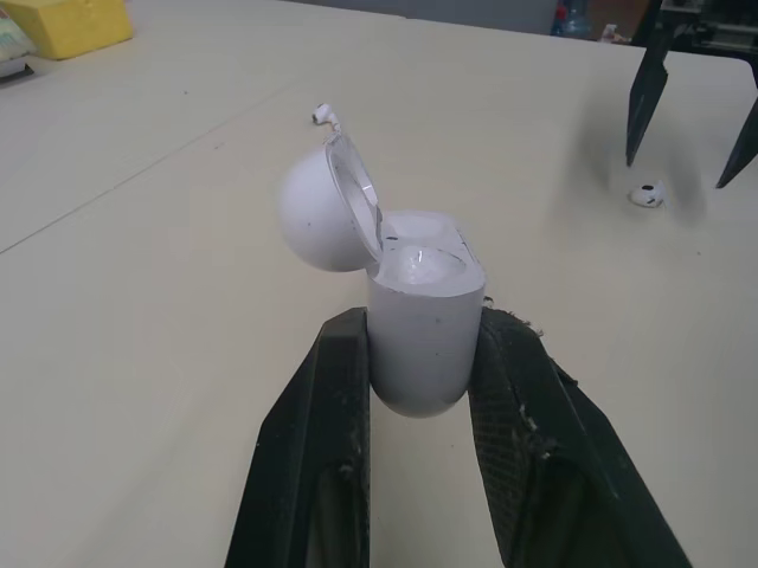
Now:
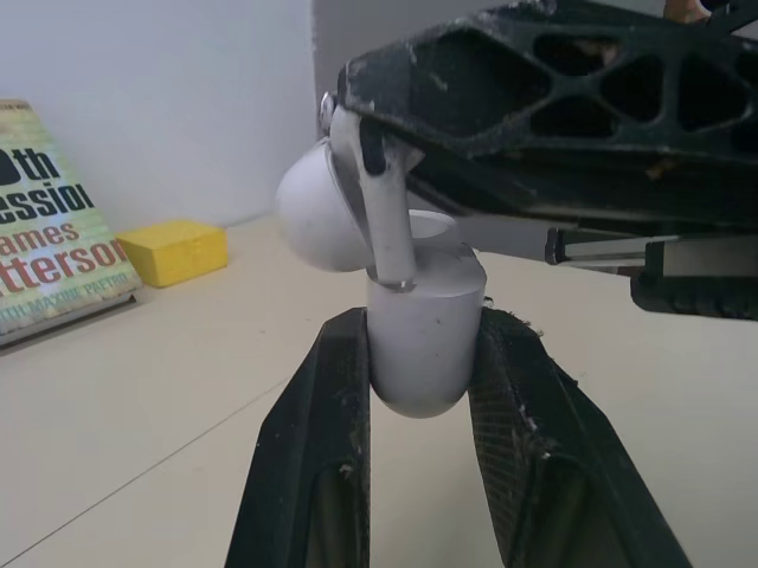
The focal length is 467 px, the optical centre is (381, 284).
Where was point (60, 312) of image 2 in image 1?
out of view
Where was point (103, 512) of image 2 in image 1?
[52, 229]
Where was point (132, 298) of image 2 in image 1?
[27, 68]
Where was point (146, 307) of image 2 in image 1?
[46, 77]
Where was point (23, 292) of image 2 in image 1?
out of view
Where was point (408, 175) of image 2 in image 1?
moved
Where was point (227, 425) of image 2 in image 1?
[160, 164]
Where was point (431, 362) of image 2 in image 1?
moved
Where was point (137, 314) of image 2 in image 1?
[38, 84]
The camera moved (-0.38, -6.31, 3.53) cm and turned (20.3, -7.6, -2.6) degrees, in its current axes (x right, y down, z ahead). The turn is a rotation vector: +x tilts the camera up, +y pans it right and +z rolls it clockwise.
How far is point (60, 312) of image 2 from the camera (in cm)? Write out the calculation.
Match in image 1: out of view, so can't triangulate
Depth by eye: about 42.2 cm
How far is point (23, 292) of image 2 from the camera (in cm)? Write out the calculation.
Match in image 1: out of view, so can't triangulate
Depth by eye: about 40.9 cm
